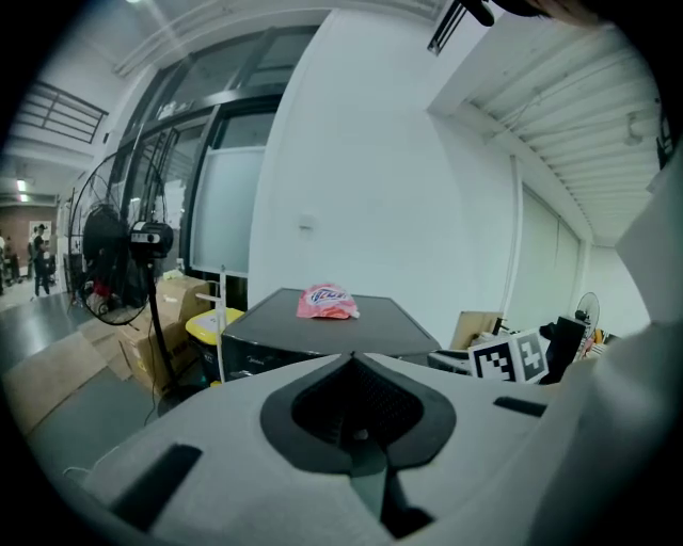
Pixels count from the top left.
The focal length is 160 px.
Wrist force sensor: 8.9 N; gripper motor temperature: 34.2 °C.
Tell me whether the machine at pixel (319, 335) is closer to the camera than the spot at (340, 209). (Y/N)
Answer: Y
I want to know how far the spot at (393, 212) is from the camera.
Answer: The spot at (393, 212) sits about 103.3 centimetres away.
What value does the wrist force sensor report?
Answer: The wrist force sensor reports 8.9 N.
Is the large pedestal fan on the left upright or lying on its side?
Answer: Upright.
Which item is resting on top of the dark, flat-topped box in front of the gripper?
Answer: A pink and white packet.
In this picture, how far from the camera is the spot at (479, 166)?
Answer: Estimated at 101.7 centimetres.
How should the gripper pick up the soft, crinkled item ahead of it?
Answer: Grasp it gently by a raised fold and avoid squeezing it hard, as it may tear or spill.
